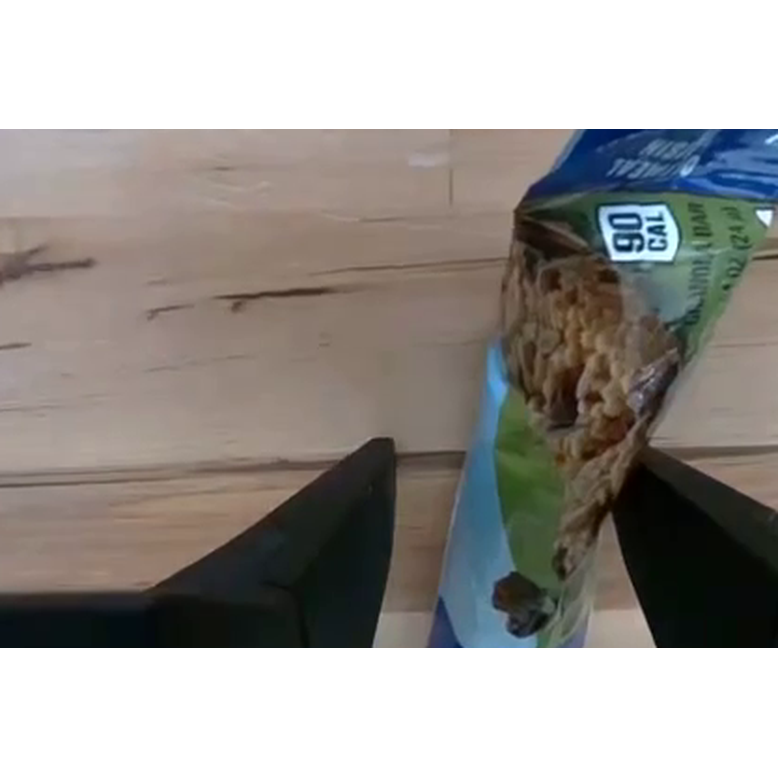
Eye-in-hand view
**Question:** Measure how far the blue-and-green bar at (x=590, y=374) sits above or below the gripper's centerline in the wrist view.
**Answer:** To line the gripper up with the blue-and-green bar at (x=590, y=374) in its own frame, it must move 27 mm up.

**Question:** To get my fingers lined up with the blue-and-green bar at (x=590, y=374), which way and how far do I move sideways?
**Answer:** The arm's lateral step to align the jaws with the blue-and-green bar at (x=590, y=374) is 7 mm right.

